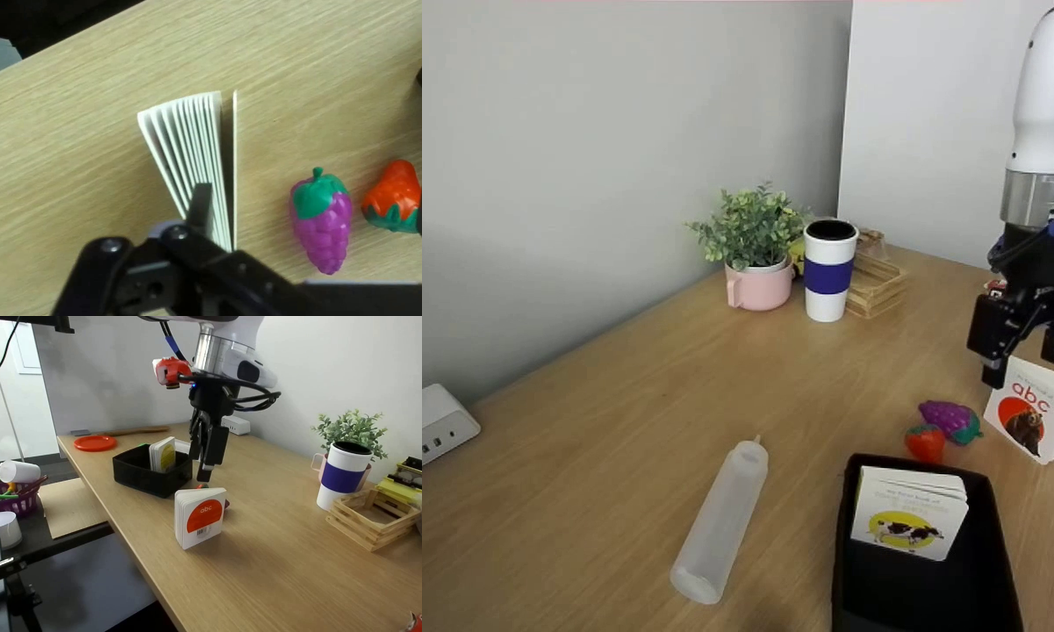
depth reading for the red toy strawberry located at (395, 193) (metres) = 0.246
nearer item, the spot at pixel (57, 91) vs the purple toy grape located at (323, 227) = purple toy grape located at (323, 227)
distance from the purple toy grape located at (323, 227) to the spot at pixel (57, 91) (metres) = 0.209
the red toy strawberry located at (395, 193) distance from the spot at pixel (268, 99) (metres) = 0.110
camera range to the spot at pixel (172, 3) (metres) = 0.265
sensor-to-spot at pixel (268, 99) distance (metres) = 0.275
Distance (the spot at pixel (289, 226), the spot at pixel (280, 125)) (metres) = 0.081
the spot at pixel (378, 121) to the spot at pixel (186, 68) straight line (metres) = 0.147
